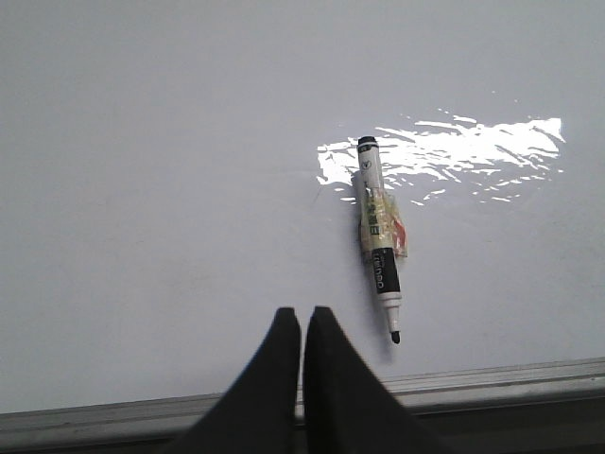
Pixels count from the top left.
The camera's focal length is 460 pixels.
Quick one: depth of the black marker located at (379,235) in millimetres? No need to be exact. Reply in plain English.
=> The estimated depth of the black marker located at (379,235) from the camera is 302 millimetres.
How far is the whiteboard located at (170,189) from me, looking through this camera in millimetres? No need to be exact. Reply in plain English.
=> Measured from the camera, the whiteboard located at (170,189) is 339 millimetres away.
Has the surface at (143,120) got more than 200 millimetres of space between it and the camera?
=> yes
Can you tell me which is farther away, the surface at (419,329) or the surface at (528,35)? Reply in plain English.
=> Out of the surface at (419,329) and the surface at (528,35), the one further from the camera is the surface at (528,35).
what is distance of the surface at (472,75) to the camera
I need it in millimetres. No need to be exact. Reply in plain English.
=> Seen from the camera, the surface at (472,75) lies at a depth of 374 millimetres.
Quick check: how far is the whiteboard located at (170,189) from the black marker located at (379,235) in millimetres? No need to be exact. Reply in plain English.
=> The real-world distance between the whiteboard located at (170,189) and the black marker located at (379,235) is approximately 154 millimetres.
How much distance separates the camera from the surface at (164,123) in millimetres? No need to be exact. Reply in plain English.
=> Relative to the camera, the surface at (164,123) sits at a depth of 361 millimetres.
